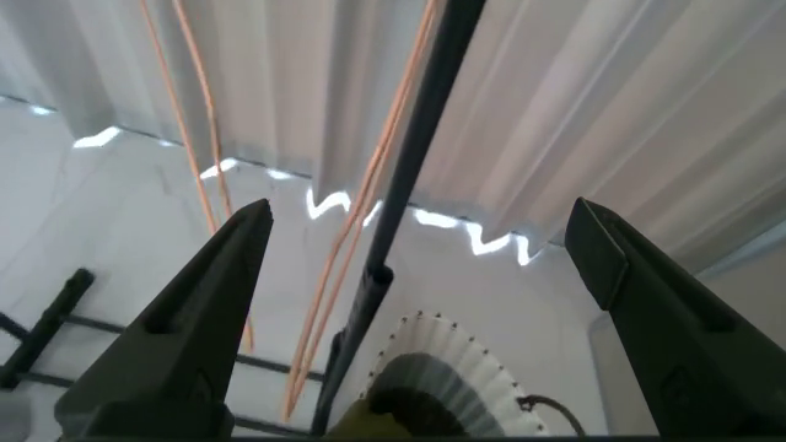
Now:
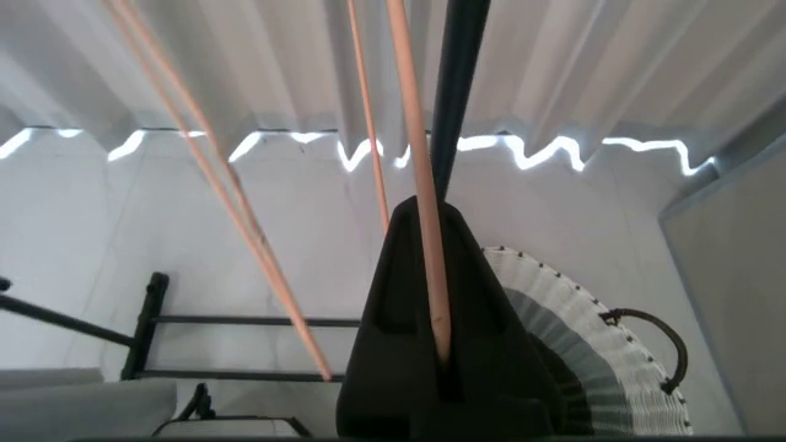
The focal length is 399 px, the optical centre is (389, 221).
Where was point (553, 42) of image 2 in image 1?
[520, 147]
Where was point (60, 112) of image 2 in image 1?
[41, 88]
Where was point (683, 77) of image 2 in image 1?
[623, 206]
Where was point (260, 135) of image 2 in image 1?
[236, 163]
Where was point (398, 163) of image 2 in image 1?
[362, 222]
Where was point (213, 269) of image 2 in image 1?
[145, 279]
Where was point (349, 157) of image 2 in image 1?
[316, 204]
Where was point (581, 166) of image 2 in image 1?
[526, 263]
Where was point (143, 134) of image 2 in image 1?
[117, 132]
